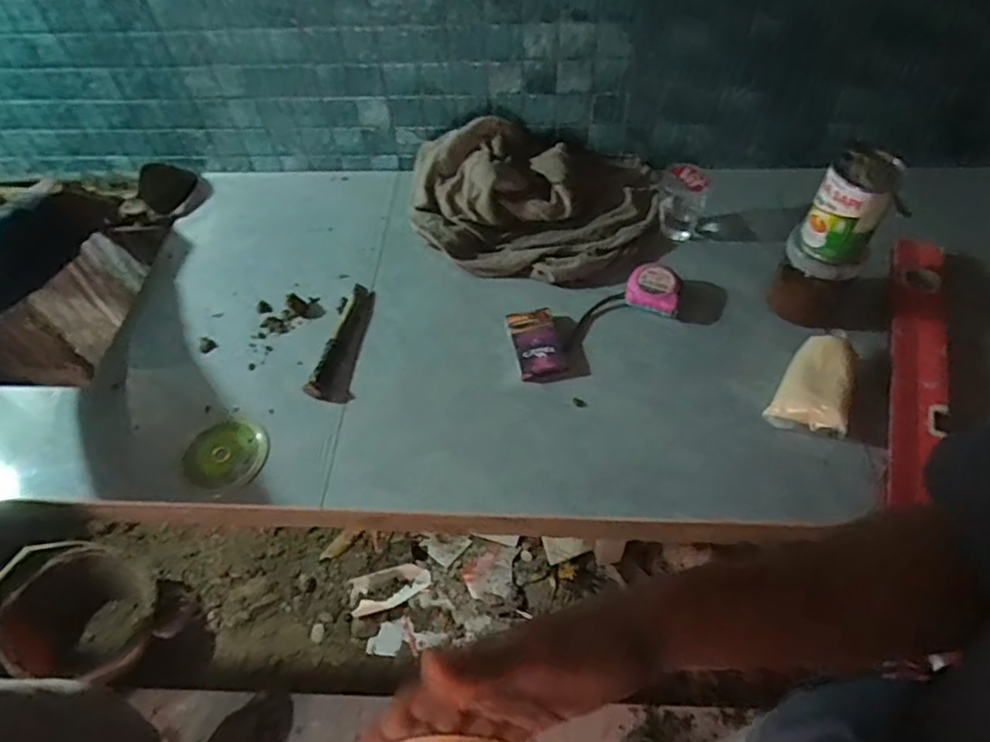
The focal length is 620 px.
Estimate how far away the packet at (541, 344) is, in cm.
78.2
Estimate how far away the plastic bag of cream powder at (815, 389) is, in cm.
72.1
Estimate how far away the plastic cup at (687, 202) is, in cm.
88.5
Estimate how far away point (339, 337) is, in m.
0.79
